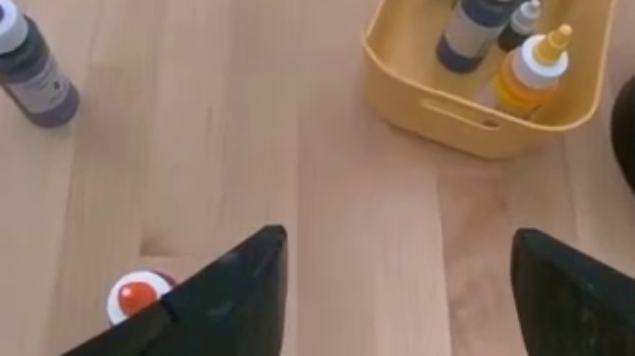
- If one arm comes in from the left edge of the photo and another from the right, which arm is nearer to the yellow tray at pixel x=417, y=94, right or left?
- Right.
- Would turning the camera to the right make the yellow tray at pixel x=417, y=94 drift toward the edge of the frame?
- No.
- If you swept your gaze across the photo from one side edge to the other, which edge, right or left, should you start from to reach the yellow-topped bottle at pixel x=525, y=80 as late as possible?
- Left.
